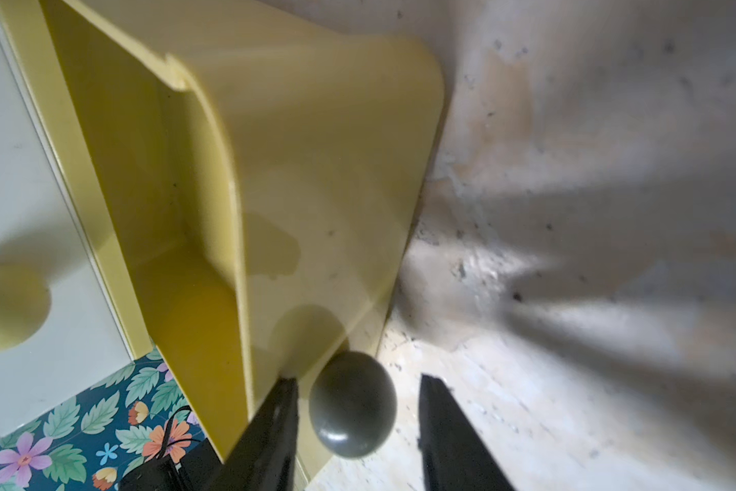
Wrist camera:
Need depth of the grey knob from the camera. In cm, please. 9.6cm
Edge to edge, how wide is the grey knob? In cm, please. 2.5cm
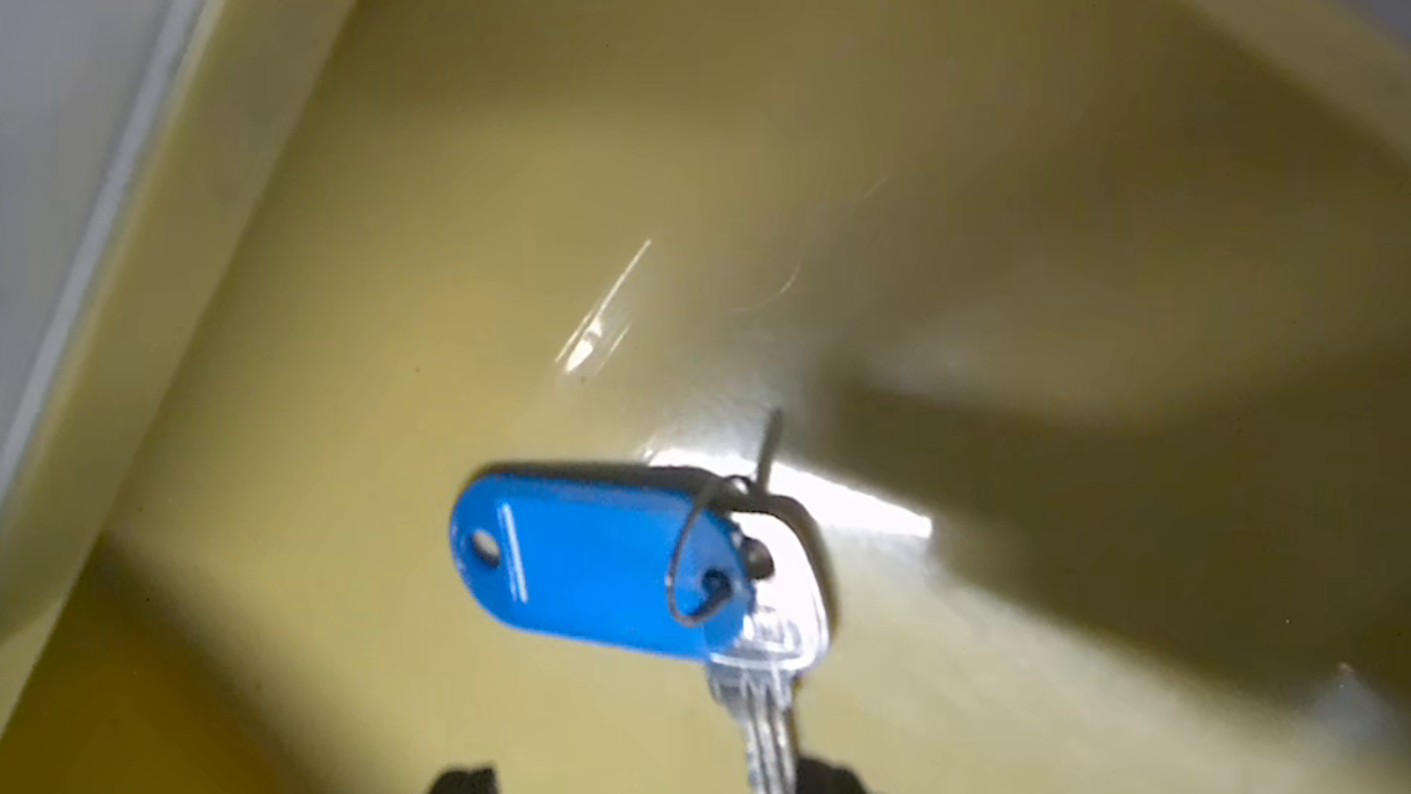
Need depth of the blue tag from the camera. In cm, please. 13.7cm
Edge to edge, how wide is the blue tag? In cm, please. 2.3cm
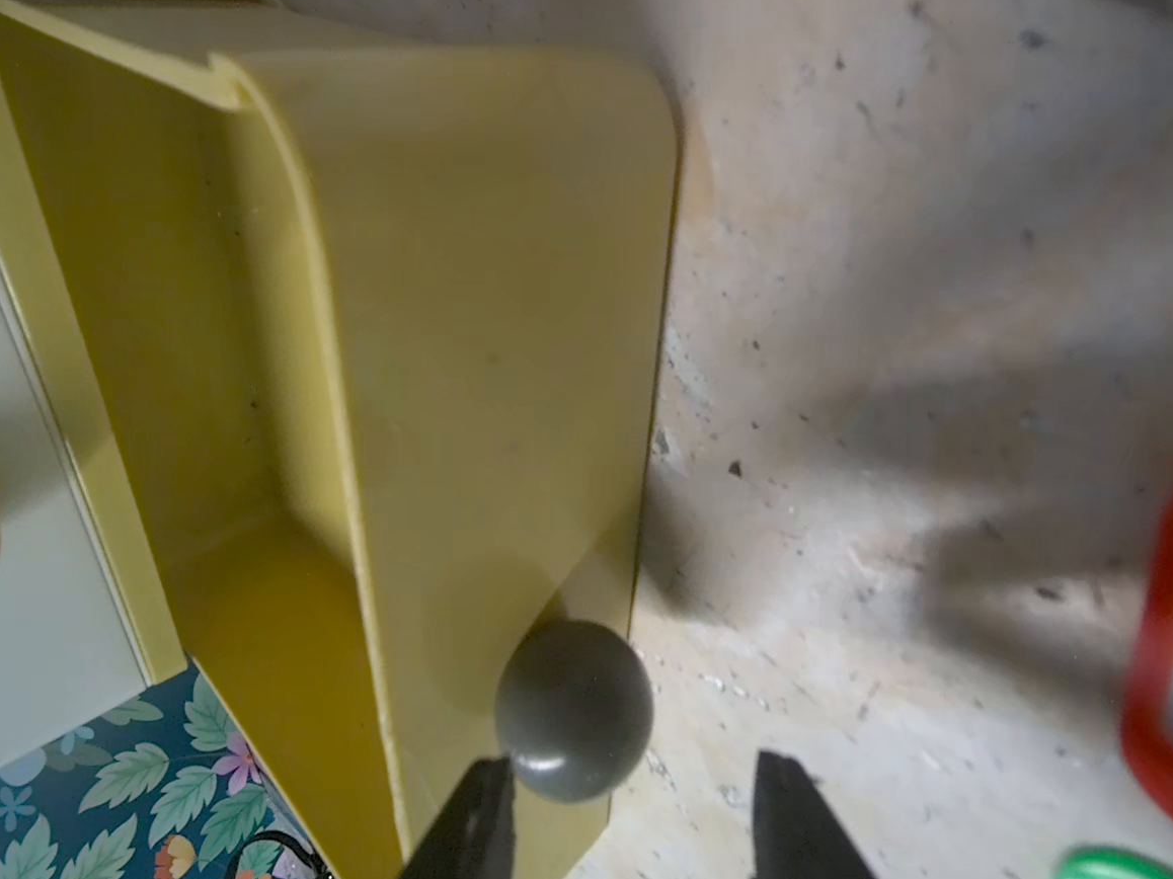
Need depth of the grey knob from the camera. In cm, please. 11.2cm
